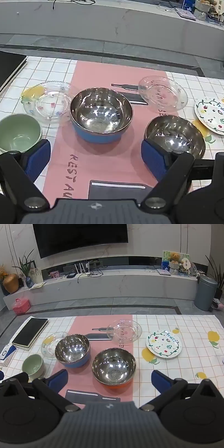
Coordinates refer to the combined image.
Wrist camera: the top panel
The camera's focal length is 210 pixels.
(1) Before the grasp: does the blue-sided steel bowl @ (101, 114) fit within a 20 cm grip aperture? Return a boolean.
Solution: true
(2) Guess how far the blue-sided steel bowl @ (101, 114) is from the lens.
Solution: 44.3 cm
